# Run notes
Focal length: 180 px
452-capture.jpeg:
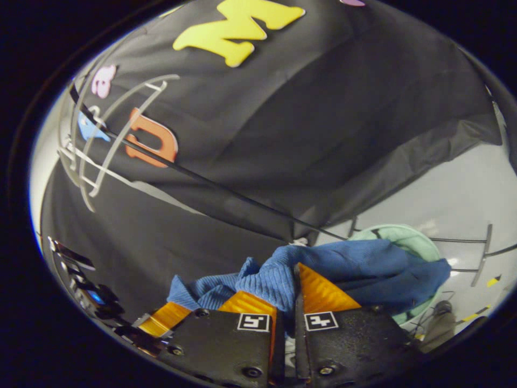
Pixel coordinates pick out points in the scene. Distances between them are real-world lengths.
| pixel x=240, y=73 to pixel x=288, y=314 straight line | 63.8 cm |
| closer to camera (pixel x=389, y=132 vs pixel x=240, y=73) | pixel x=240, y=73 |
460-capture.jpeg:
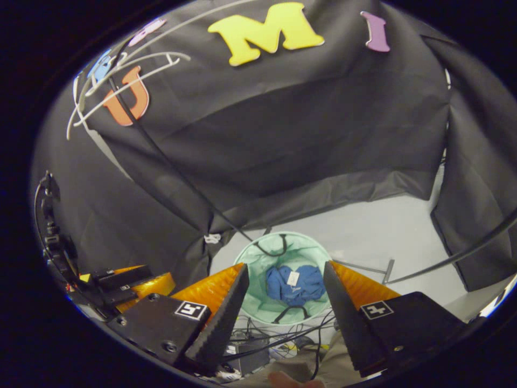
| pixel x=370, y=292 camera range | 8.0 cm |
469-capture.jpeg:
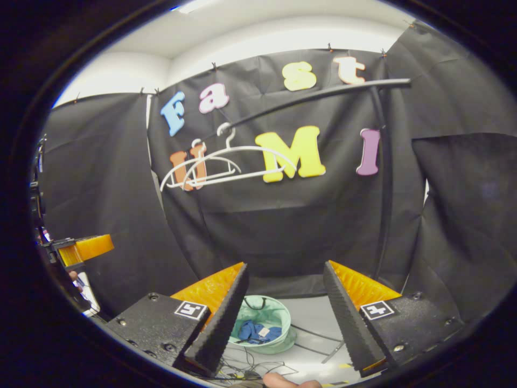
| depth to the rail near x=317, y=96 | 25.6 cm |
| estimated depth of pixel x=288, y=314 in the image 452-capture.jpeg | 7.4 cm |
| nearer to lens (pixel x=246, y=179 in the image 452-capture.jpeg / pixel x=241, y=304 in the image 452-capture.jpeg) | pixel x=241, y=304 in the image 452-capture.jpeg |
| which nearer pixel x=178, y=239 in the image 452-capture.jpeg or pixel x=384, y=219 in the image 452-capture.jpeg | pixel x=178, y=239 in the image 452-capture.jpeg |
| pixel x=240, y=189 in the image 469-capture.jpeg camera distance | 104.5 cm |
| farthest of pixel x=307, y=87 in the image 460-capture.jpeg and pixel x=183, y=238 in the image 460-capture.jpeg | pixel x=183, y=238 in the image 460-capture.jpeg |
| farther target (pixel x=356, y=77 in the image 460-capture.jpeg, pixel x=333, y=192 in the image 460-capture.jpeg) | pixel x=333, y=192 in the image 460-capture.jpeg |
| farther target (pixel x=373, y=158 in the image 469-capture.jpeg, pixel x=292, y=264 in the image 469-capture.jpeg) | pixel x=292, y=264 in the image 469-capture.jpeg |
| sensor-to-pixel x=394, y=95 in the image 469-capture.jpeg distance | 64.3 cm |
